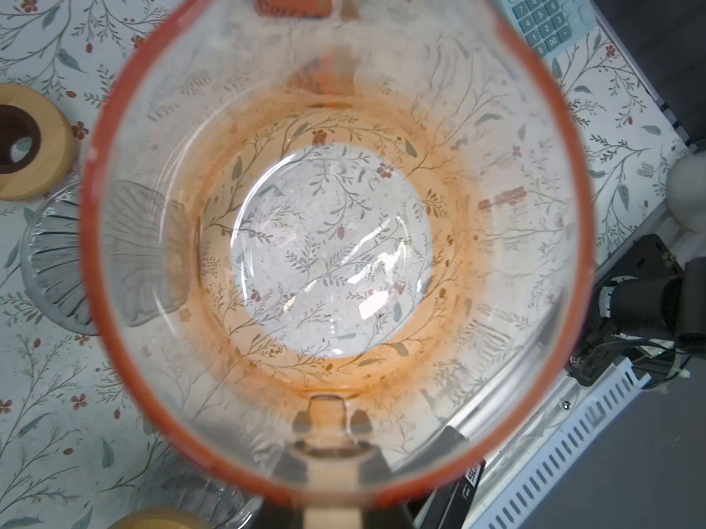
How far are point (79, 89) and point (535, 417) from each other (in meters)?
0.598

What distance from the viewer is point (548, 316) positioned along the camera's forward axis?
11.5 centimetres

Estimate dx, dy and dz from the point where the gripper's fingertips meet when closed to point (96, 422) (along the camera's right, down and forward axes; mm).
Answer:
(-235, 89, 168)

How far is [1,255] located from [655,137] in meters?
0.771

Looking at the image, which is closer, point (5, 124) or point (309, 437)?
point (309, 437)

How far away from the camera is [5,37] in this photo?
10.66 inches

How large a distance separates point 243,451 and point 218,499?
211mm

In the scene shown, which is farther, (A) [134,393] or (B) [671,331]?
(B) [671,331]

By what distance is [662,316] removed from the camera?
327 millimetres

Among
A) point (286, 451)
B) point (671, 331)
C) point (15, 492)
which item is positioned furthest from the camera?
point (671, 331)

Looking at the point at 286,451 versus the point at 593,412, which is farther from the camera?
the point at 593,412

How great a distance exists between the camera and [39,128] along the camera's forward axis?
25.0 centimetres

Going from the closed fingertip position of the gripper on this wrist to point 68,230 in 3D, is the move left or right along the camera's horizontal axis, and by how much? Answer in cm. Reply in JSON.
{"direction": "left", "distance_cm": 21.2}

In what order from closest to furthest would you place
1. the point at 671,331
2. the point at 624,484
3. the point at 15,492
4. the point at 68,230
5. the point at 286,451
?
1. the point at 286,451
2. the point at 68,230
3. the point at 15,492
4. the point at 671,331
5. the point at 624,484

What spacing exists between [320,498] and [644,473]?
50.9 cm

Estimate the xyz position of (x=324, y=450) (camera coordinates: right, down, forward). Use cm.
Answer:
(-0.8, 4.6, 7.8)

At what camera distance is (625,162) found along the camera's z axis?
0.420 metres

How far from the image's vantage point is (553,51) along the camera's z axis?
0.394 metres

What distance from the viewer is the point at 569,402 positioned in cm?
37.1

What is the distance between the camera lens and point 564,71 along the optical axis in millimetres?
410

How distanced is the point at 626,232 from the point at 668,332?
0.134m

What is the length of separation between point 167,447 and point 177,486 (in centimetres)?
5.8

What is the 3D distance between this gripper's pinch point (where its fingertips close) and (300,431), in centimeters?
0.9

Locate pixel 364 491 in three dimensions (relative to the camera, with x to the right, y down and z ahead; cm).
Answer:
(0.2, 4.7, 6.6)

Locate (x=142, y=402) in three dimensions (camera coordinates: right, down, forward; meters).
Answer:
(-0.062, 0.038, 0.082)

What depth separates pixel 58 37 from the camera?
28.2 cm

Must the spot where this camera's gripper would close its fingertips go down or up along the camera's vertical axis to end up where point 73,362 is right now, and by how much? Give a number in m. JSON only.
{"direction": "down", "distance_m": 0.036}
